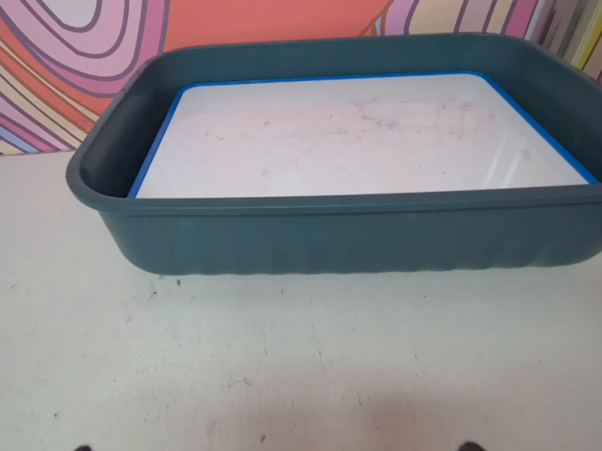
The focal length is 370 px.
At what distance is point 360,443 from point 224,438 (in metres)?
0.066

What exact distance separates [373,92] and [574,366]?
259 mm

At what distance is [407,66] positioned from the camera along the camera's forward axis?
390mm

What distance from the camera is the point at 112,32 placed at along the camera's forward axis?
0.362m

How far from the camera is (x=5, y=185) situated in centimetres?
33.4

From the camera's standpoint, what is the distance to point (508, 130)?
0.305m

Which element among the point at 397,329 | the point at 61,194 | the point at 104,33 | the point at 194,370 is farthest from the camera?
the point at 104,33

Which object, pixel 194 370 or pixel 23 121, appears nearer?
pixel 194 370

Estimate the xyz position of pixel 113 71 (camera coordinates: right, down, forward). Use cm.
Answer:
(-19.4, -14.6, 38.1)

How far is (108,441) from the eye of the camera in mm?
169

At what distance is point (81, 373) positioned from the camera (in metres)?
0.195

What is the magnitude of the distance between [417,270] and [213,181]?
0.481 ft

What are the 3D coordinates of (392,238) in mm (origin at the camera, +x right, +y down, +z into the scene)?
(51, 8, 213)

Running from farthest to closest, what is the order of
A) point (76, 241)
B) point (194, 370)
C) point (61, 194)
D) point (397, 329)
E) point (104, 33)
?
point (104, 33) → point (61, 194) → point (76, 241) → point (397, 329) → point (194, 370)

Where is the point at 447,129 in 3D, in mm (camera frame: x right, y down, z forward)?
(117, -70, 311)

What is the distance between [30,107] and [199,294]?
31.5 centimetres

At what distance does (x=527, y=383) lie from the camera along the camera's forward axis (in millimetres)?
198

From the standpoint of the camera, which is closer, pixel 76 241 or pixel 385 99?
pixel 76 241

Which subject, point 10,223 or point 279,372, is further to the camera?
point 10,223

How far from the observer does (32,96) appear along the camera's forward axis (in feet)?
1.258

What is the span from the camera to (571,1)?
1.191 ft

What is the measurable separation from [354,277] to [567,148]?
0.628 feet

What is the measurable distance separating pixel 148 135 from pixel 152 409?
0.219 m
